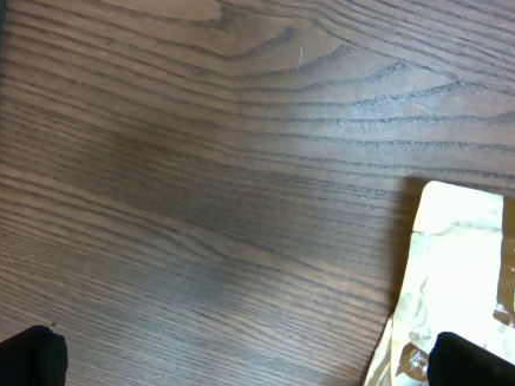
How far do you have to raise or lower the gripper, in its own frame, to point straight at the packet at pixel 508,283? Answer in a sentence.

The up/down offset of the packet at pixel 508,283 from the tool axis, in the end effector's frame, is 1.7 in down.

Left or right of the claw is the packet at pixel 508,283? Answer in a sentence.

With the gripper as reference, the packet at pixel 508,283 sits to the right.

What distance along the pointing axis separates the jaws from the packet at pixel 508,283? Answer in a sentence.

The axial distance from the jaws to the packet at pixel 508,283 is 3.4 in.

